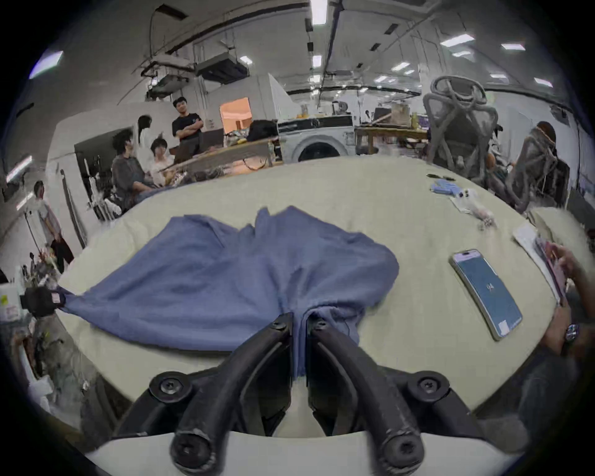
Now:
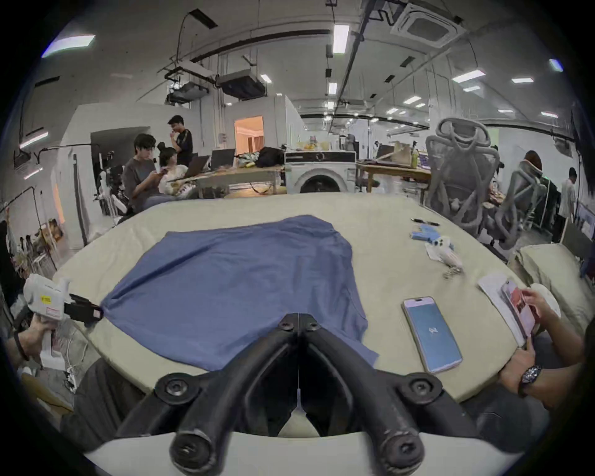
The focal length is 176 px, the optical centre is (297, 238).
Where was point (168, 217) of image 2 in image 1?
[161, 206]
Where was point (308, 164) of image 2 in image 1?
[303, 132]
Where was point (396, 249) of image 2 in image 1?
[421, 203]
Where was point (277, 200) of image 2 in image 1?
[275, 171]
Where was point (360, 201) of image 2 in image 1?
[367, 162]
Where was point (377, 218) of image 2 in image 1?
[390, 175]
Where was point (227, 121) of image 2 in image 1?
[212, 107]
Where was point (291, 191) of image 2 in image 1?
[288, 162]
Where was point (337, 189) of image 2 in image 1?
[338, 155]
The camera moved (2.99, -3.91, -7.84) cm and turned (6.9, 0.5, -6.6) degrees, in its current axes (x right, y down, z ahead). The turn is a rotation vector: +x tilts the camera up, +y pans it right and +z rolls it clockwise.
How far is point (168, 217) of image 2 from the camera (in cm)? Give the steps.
Match in image 1: (161, 206)
Lens distortion: too large to triangulate
Estimated depth ≈ 83.9 cm
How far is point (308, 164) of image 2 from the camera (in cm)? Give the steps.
Match in image 1: (303, 132)
Lens distortion: too large to triangulate
Estimated depth ≈ 135.5 cm
